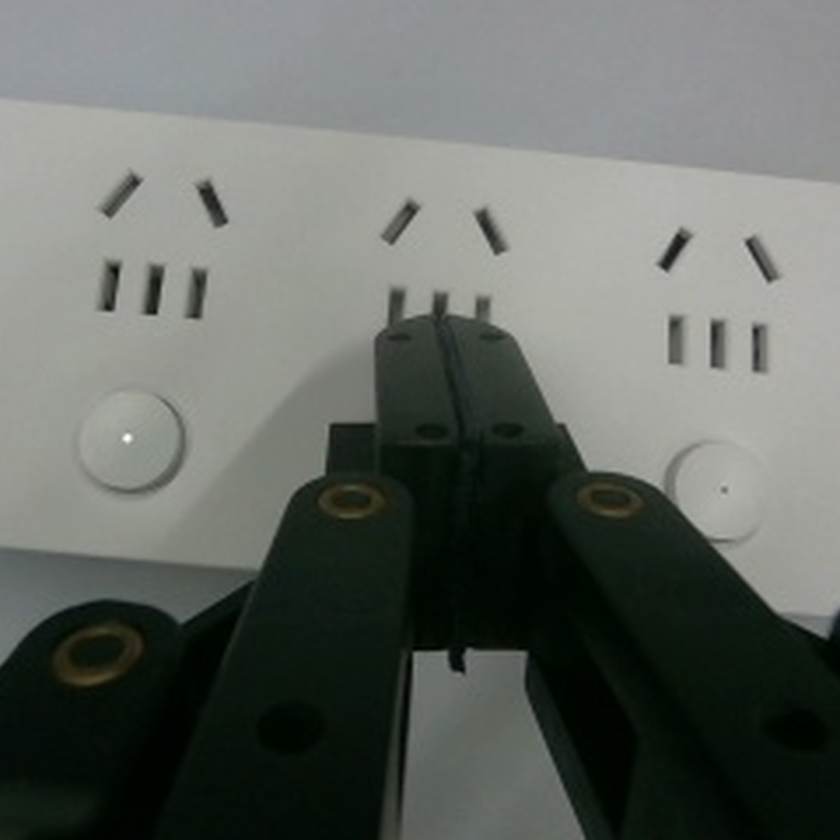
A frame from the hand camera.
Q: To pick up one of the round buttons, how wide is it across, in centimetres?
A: Best guess: 1.5 cm.
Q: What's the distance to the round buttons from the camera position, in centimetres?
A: 10.7 cm from the camera.
